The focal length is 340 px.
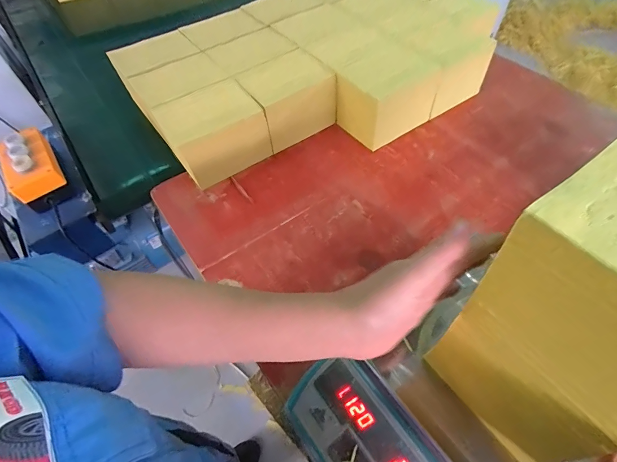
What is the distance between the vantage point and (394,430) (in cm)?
34.1

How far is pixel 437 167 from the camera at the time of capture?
0.650m

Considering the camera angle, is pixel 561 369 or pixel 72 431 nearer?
pixel 72 431

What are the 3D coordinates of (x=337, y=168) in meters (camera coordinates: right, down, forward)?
(0.055, -0.119, 0.657)

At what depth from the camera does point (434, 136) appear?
710mm

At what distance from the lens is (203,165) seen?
0.615m

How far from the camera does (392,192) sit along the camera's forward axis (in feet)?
2.047

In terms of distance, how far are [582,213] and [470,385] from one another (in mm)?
200

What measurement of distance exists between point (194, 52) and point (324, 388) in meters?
0.675

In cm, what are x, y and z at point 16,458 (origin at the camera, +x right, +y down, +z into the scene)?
(-14.0, 10.9, 16.5)

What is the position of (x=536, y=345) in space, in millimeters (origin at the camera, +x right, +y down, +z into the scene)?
(150, 75, 226)

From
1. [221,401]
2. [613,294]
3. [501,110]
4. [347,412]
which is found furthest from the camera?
[221,401]

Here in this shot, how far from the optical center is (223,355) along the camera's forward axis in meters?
0.284

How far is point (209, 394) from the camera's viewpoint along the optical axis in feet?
3.916

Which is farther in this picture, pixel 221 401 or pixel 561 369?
pixel 221 401

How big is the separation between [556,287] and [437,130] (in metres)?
0.599

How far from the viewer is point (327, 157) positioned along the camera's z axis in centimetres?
67.5

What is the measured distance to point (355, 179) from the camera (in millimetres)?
644

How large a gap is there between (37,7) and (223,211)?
128.3 centimetres

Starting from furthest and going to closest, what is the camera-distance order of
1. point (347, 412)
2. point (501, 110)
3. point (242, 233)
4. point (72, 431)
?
point (501, 110)
point (242, 233)
point (347, 412)
point (72, 431)

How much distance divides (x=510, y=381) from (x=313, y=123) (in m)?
0.572

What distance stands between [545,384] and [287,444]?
105.1cm

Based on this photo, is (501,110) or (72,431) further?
(501,110)
